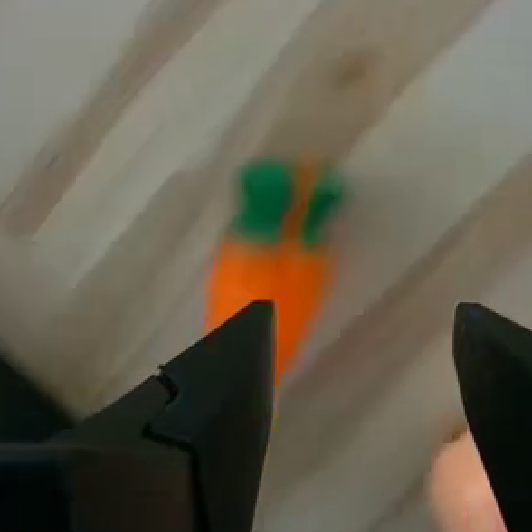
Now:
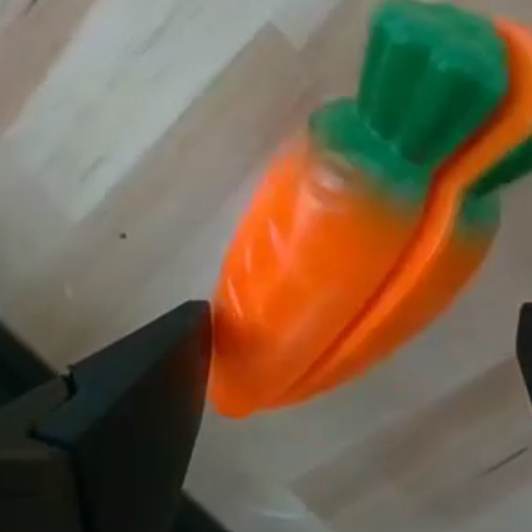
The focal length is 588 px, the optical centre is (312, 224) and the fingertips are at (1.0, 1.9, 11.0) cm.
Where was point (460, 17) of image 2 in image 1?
[279, 168]
